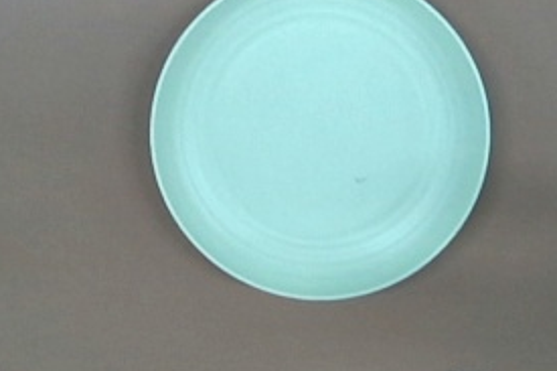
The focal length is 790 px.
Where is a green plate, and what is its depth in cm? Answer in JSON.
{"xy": [321, 134], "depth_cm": 54.7}
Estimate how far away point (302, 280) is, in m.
0.549
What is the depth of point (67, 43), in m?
0.555
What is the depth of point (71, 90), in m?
0.559
